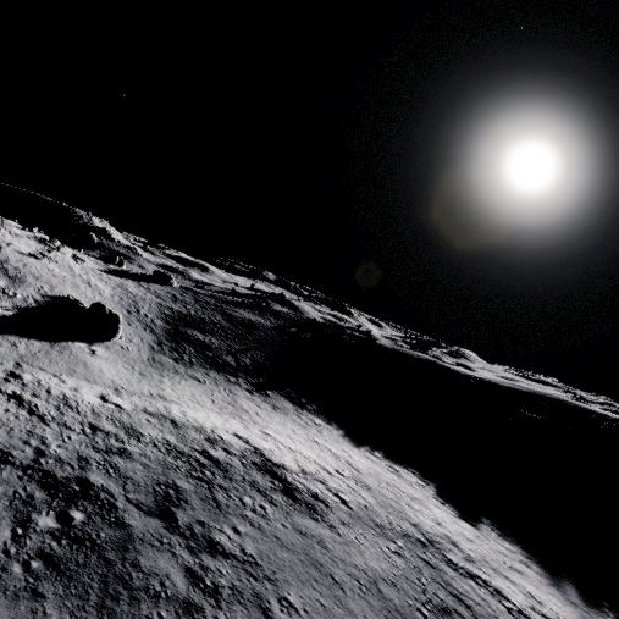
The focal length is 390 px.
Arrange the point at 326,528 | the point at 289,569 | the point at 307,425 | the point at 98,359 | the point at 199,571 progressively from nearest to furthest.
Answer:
the point at 199,571
the point at 289,569
the point at 326,528
the point at 98,359
the point at 307,425

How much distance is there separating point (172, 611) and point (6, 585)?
4.28 m

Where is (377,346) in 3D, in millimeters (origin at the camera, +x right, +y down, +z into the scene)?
(11063, 5934, 62239)

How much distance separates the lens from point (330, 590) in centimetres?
1393

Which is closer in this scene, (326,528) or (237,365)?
(326,528)

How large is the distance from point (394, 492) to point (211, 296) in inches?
1820

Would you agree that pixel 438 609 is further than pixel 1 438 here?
No

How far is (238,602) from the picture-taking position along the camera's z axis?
40.2ft

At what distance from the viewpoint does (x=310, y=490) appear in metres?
20.4

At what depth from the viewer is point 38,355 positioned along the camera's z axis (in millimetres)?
25602

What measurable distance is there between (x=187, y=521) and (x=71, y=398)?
444 inches

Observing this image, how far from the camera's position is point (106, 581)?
11.5m

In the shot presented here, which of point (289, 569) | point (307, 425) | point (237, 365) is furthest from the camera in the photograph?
point (237, 365)

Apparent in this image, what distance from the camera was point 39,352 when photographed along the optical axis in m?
26.1

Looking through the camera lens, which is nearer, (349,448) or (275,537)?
(275,537)

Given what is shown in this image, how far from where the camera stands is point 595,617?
61.2ft

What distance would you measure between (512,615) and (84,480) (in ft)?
60.0

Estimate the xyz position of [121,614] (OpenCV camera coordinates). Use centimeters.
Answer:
(-499, 815, 1072)

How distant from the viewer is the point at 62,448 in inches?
665

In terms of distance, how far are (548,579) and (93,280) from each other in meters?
46.1

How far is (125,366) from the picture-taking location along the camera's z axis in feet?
97.0

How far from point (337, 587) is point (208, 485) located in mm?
6878

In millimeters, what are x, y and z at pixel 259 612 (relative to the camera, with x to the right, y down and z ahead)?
(-1505, 9282, 12148)
